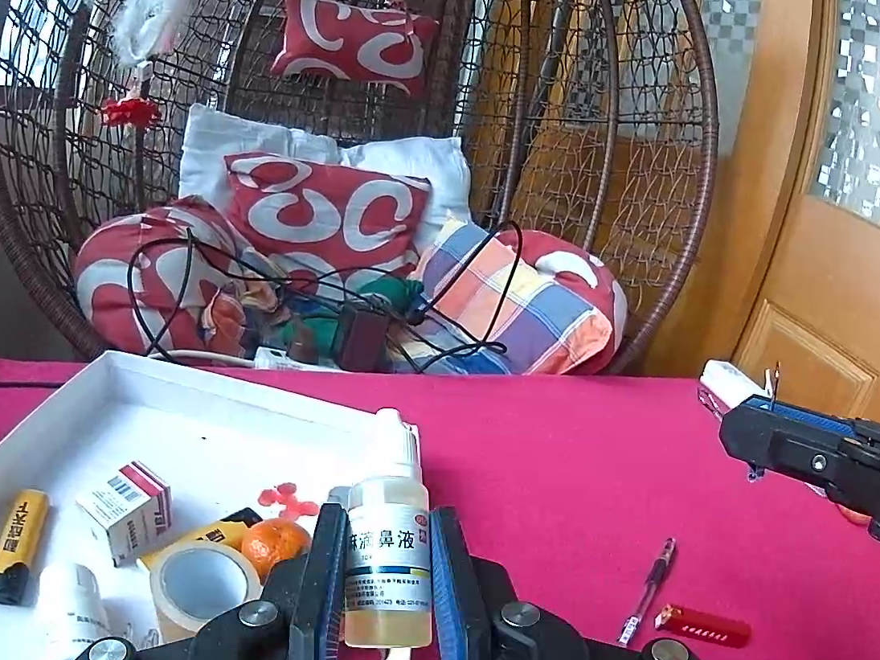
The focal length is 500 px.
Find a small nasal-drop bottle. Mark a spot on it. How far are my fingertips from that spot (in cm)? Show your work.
Where the fingertips would meet: pixel (383, 533), depth ~ 13.1 cm
Small nasal-drop bottle: pixel (388, 549), depth ~ 10.7 cm
Ahead = object depth - fingertip depth = 10.7 - 13.1 = -2.4 cm
Right of the fingertips ~ 0.1 cm
Down from the fingertips ~ -0.3 cm
Distance = sqrt(ahead**2 + right**2 + down**2) = sqrt((-2.4)**2 + 0.1**2 + (-0.3)**2) = 2.4 cm
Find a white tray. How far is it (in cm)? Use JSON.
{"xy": [124, 379], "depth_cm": 35.0}
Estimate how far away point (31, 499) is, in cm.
23.7
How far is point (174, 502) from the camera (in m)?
0.290
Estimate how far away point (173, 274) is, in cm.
43.5
